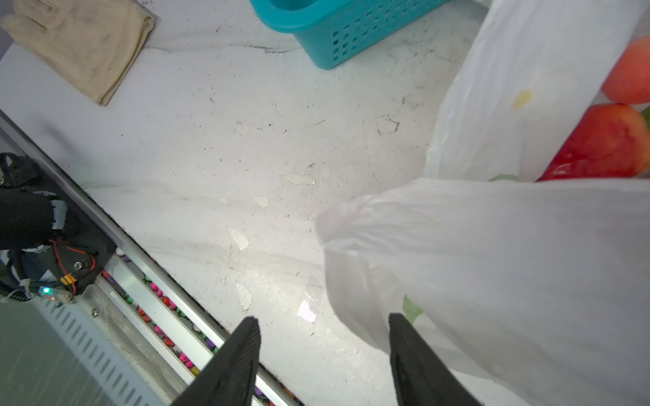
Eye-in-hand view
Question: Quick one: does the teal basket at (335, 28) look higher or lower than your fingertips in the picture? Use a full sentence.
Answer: The teal basket at (335, 28) is higher in the picture.

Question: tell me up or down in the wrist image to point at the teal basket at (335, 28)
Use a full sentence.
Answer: For the jaws to point directly at the teal basket at (335, 28), the camera frame direction is up.

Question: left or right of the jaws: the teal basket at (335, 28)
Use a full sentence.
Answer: To center on the teal basket at (335, 28), the arm must translate right.

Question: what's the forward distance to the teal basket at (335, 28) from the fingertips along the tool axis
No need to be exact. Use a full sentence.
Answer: Along the gripper's pointing direction, the teal basket at (335, 28) lies ahead of the fingertips by 17 centimetres.

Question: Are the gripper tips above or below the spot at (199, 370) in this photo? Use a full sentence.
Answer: In the photo, the gripper tips are above the spot at (199, 370).

